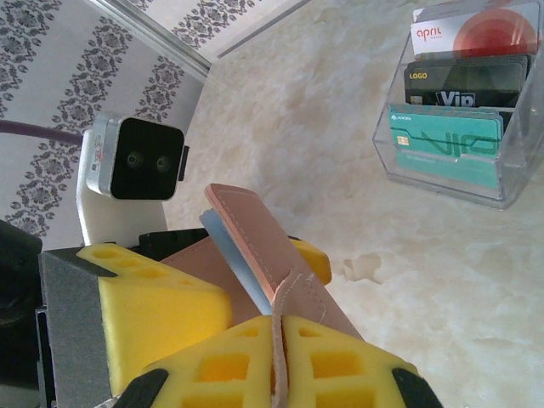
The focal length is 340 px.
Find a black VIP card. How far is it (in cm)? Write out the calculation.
Position in the image: (480, 81)
Opposite edges: (405, 81), (524, 81)
Apparent size = 524 - 405 = 119 px
Actual size: about 8.5 cm
Distance from the camera = focal length * actual size / apparent size = 340 * 8.5 / 119 = 24.3 cm
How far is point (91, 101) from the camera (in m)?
0.682
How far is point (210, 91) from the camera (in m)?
0.738
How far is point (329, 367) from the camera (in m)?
0.072
